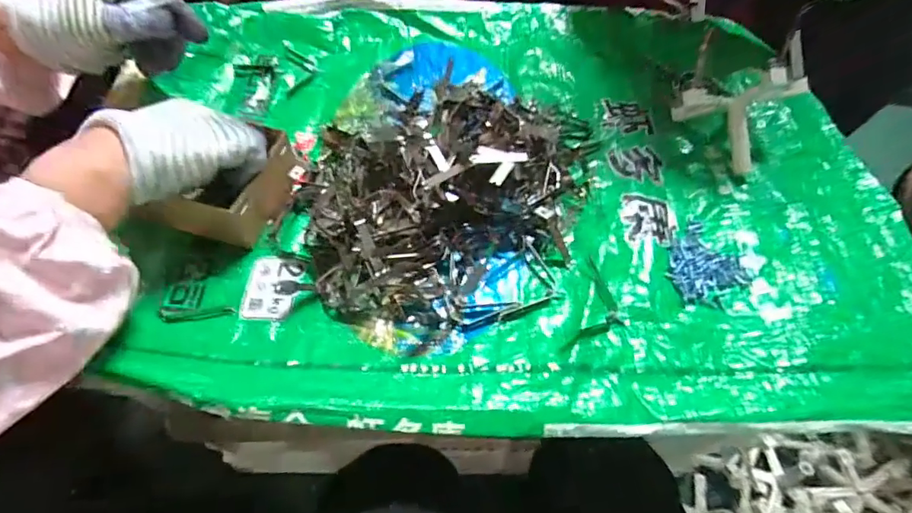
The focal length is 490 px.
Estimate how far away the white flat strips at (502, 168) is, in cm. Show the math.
Opposite edges: (491, 183), (525, 152)
Actual span ≈ 3.6 cm
Apparent span = √((525 − 491)² + (183 − 152)²) = 46 px
Depth = focal length × actual span ÷ apparent span = 490 × 3.6 ÷ 46 = 38.3 cm
